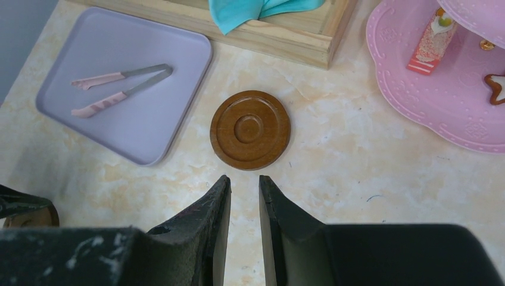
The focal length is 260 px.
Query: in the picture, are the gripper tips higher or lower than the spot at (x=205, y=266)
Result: higher
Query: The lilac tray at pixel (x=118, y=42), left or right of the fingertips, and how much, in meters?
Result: left by 0.23 m
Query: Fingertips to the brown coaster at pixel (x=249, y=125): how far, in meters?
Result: 0.20 m
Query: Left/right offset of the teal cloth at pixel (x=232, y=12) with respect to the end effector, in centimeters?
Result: left by 2 cm
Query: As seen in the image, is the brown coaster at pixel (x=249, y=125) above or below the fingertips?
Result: above
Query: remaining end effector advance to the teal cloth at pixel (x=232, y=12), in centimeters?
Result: 27 cm
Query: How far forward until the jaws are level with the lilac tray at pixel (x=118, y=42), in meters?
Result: 0.35 m
